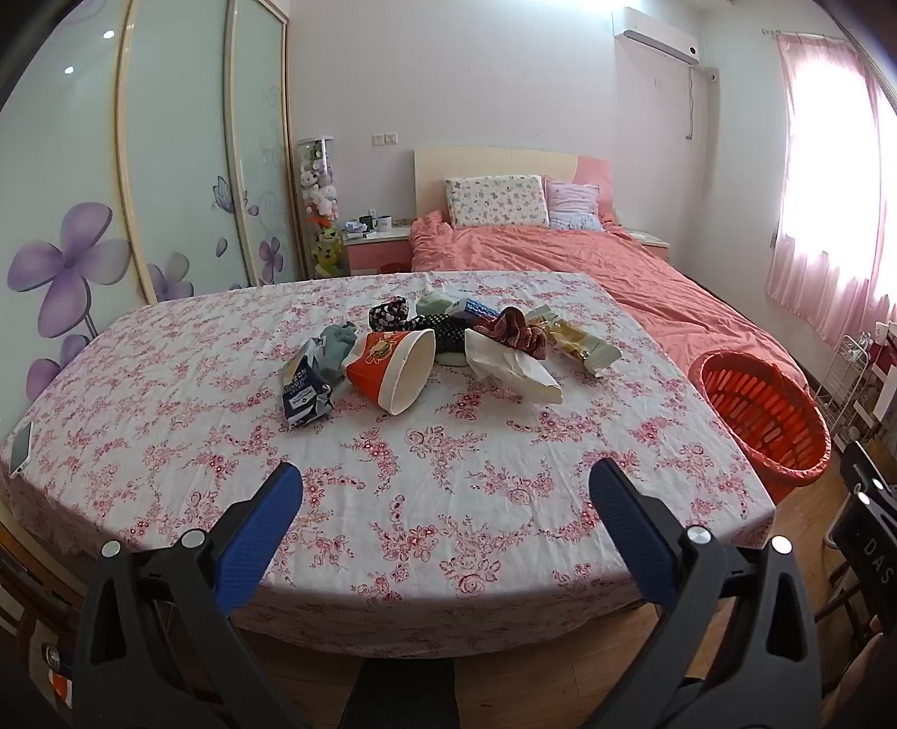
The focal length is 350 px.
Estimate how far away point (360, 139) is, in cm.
202.3
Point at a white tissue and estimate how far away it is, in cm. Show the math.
Position in the image: (509, 365)
Endpoints: (465, 350), (561, 392)
Span in the image = sqrt((561 - 465)^2 + (392 - 350)^2) = 105 px
Physical span: about 10.2 cm
Depth = focal length * physical span / span in the image = 350 * 10.2 / 105 = 34.0 cm
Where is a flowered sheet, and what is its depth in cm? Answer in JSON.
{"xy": [447, 527], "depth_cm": 23.5}
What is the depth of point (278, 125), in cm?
174.9
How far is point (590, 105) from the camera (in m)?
1.936
